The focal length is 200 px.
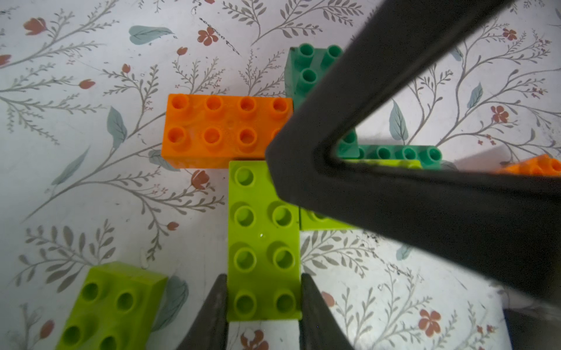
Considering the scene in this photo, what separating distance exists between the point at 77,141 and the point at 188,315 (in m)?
0.120

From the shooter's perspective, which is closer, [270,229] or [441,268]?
[270,229]

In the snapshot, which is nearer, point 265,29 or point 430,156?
point 430,156

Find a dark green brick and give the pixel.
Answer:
[307,70]

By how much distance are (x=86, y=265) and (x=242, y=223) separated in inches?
3.63

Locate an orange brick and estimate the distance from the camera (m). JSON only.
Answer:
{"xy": [225, 130], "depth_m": 0.098}

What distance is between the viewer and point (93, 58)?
0.457 feet

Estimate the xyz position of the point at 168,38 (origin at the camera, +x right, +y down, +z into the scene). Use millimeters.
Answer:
(-74, -96, 148)

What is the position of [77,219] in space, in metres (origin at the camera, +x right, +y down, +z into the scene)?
(-0.108, 0.025, 0.112)

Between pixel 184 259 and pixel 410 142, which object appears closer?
pixel 184 259

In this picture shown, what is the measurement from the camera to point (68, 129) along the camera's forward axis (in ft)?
0.410

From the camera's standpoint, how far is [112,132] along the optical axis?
126 millimetres

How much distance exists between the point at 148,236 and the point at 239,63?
125 mm

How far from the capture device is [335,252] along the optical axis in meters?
0.117

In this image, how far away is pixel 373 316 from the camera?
0.111m

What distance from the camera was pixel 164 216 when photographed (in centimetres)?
11.5

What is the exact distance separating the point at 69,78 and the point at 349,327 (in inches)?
9.12

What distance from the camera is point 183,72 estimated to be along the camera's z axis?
0.141 metres

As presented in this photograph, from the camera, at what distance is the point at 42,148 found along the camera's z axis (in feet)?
0.397
